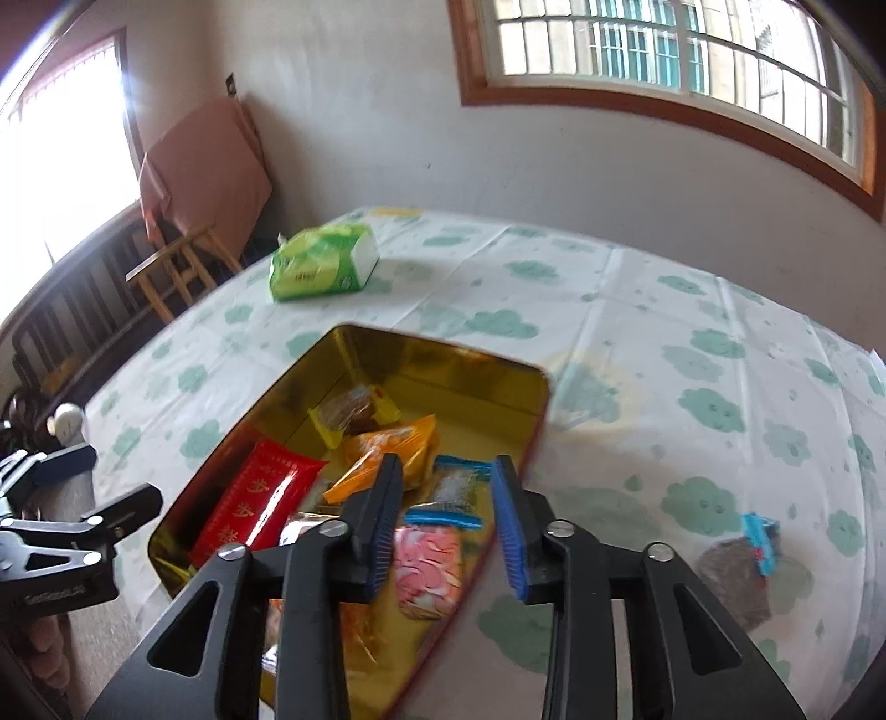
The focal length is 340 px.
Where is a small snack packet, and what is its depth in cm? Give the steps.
Position in the image: (364, 409)
Endpoints: (317, 430), (390, 398)
Size in pixels = √((390 - 317)² + (430 - 398)²) = 80 px
Actual size ≈ 5.9 cm
Depth = focal length · actual size / size in pixels = 340 · 5.9 / 80 = 25.1 cm
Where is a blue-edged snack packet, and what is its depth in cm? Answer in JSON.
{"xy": [450, 506], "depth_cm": 17.1}
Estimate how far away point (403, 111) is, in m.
1.077
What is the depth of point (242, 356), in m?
0.339
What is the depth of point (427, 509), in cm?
17.3
